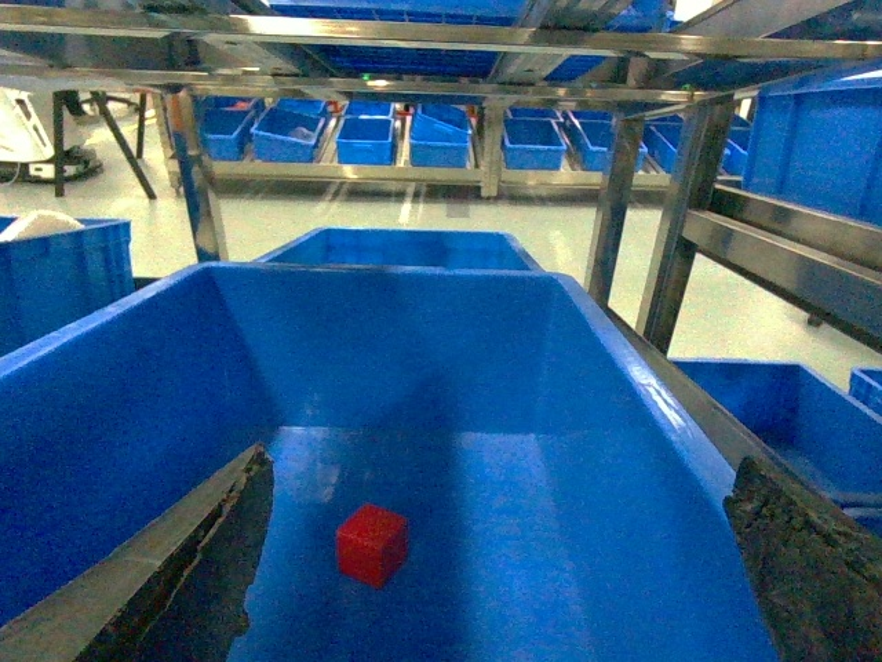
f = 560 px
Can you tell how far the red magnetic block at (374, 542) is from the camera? 36.3 cm
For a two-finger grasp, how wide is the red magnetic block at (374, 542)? 5.2 cm
